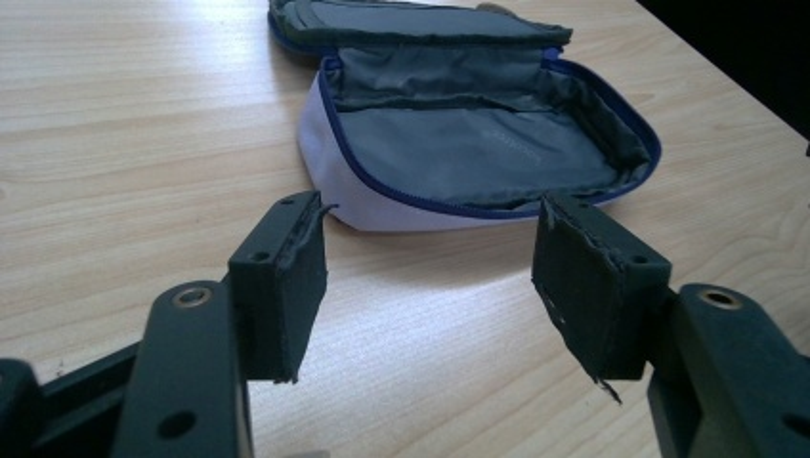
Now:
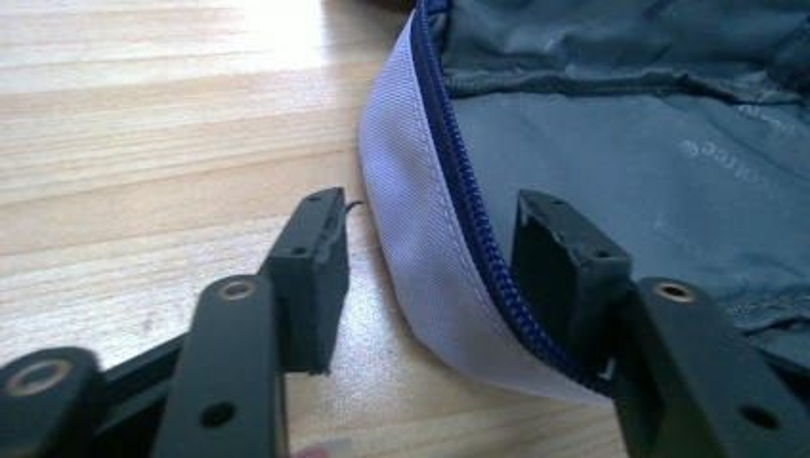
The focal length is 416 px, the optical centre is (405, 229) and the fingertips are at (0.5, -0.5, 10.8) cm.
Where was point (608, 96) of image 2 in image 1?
[438, 109]
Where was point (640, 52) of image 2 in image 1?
[457, 86]
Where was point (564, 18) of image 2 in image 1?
[407, 69]
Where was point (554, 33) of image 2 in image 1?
[402, 77]
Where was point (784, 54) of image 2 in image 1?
[537, 86]
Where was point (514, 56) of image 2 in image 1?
[382, 90]
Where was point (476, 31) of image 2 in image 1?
[358, 77]
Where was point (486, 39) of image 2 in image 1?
[364, 81]
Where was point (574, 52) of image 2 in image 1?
[416, 87]
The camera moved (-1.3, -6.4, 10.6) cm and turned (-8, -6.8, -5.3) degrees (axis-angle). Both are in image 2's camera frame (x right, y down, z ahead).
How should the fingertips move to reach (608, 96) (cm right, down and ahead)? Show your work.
Match in image 1: (438, 109)
Lens distortion: small
Without the rotation = (438, 109) rotated by (8, 6.8, 5.3) degrees = (506, 46)
Parallax in x = 506 - 608 = -102 px
Pixels from centre = 506 - 405 = 101 px
Depth = (focal length * move right - pixels from centre * move ahead) / parallax = (416 * (-1.3) - 101 * 10.6) / (-102) = (-540.8 - 1070.6) / (-102) = -1611.4 / (-102) = 15.8 cm
Right of the camera = (x - centre x) * depth / focal length = (608 - 405) * 15.8 / 416 = 7.7 cm
Down from the camera = (y - centre y) * depth / focal length = (96 - 229) * 15.8 / 416 = -5.1 cm
Offset = (right, down, depth) - fingertips = (7.7, -5.1, 15.8) - (0.5, -0.5, 10.8) = (7.2, -4.6, 5.0) cm
Between the fingers? no
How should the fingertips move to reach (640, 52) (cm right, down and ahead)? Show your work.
Match in image 1: (457, 86)
Lens distortion: small
Without the rotation = (457, 86) rotated by (8, 6.8, 5.3) degrees = (530, 21)
Parallax in x = 530 - 640 = -110 px
Pixels from centre = 530 - 405 = 125 px
Depth = (focal length * move right - pixels from centre * move ahead) / parallax = (416 * (-1.3) - 125 * 10.6) / (-110) = (-540.8 - 1325) / (-110) = -1865.8 / (-110) = 17.0 cm
Right of the camera ~ 9.8 cm
Down from the camera ~ -7.3 cm
Offset = (right, down, depth) - fingertips = (9.8, -7.3, 17.0) - (0.5, -0.5, 10.8) = (9.3, -6.8, 6.2) cm
Between the fingers? no
